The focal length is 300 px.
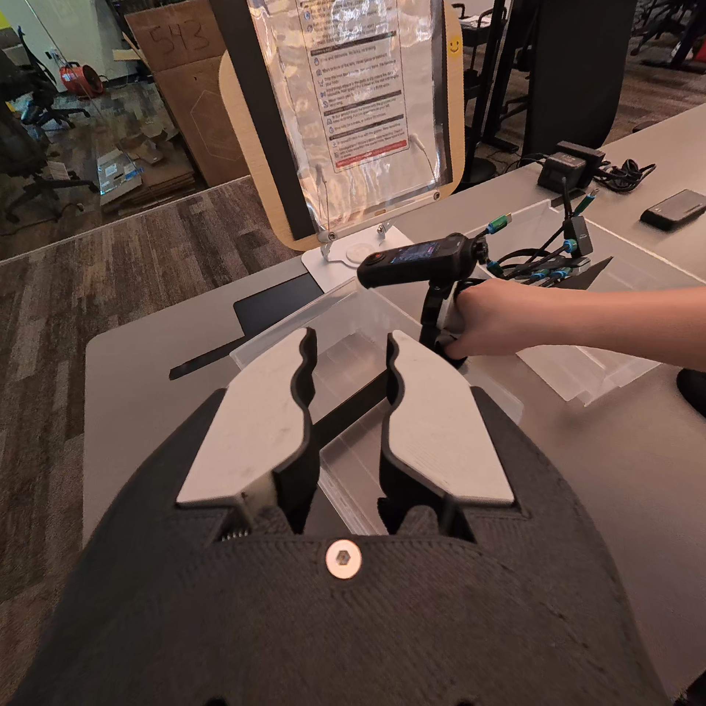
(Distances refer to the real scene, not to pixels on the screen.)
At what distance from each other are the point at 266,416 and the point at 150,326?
1.998 ft

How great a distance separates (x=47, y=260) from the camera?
207.9cm

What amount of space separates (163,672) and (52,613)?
1482 mm

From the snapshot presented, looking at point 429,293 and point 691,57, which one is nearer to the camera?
point 429,293

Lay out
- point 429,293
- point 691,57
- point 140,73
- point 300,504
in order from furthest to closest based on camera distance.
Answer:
1. point 140,73
2. point 691,57
3. point 300,504
4. point 429,293

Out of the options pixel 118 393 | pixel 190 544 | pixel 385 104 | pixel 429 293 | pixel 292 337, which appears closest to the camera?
pixel 190 544

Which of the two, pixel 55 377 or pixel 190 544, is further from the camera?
pixel 55 377

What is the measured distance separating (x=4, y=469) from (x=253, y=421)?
6.077 ft

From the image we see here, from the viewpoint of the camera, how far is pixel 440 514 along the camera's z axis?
0.064 metres

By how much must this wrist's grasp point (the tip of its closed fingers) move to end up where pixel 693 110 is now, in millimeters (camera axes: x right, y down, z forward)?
(1062, -746, 779)

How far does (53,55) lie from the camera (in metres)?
4.438

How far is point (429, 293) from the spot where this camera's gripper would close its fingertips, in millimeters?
177

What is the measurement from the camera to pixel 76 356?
1528 mm

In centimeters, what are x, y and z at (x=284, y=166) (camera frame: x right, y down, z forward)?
(-9.0, -24.8, 39.3)

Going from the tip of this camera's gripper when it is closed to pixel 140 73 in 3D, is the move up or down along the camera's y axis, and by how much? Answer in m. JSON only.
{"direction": "up", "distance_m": 4.540}

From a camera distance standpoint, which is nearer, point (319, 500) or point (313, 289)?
point (319, 500)

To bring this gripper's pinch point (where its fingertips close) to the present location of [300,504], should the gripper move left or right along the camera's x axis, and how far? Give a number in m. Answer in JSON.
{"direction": "left", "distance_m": 0.063}

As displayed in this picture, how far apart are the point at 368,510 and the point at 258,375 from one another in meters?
0.319

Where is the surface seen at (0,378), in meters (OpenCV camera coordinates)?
(-1.776, 0.129, 1.493)

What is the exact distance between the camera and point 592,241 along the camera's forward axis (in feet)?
1.552

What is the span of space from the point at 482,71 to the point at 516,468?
2.352 metres

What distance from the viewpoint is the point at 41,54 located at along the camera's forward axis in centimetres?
441.2

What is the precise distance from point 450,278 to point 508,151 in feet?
9.041

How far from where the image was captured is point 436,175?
482 mm

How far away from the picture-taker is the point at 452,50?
0.412m

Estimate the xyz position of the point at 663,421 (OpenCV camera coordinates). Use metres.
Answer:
(0.403, 0.089, 0.384)

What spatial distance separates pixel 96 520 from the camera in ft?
1.235
